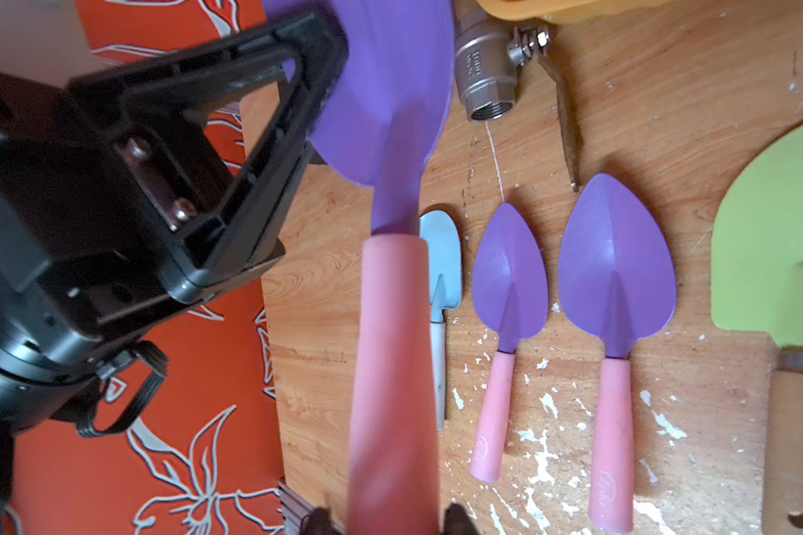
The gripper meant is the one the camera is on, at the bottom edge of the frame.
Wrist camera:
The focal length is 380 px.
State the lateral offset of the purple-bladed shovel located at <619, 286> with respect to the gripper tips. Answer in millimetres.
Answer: right: 152
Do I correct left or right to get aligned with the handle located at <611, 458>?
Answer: right
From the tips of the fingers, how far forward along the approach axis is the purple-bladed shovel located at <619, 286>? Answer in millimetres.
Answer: 173
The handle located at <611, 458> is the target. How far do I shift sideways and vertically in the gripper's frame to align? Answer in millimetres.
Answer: right: 142 / down: 102
